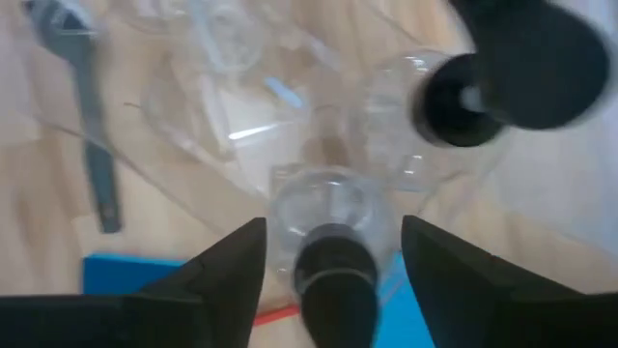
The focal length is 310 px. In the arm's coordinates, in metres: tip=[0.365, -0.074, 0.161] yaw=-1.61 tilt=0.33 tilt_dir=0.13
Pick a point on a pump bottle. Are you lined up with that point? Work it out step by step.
Pump bottle: pixel (333, 253)
Going straight down, the gripper lands at: (336, 229)
Gap right in the image ≈ -0.002 m
Gap up in the image ≈ -0.005 m
Image right, in the arm's axes = (cos(yaw), sin(yaw)) = (cos(-1.61), sin(-1.61)) = (-0.039, -0.999)
Image up, in the arm's axes = (-sin(yaw), cos(yaw)) = (0.999, -0.039)
Move = gap right * image right + gap up * image up = -0.002 * (-0.039, -0.999) + (-0.005) * (0.999, -0.039) = (-0.005, 0.002) m
Target = tip + move = (0.365, -0.074) + (-0.005, 0.002) = (0.360, -0.072) m
Distance to move = sqrt((-0.005)^2 + 0.002^2) = 0.005 m
Lined up (within 0.02 m)? 0.005 < 0.02, so yes
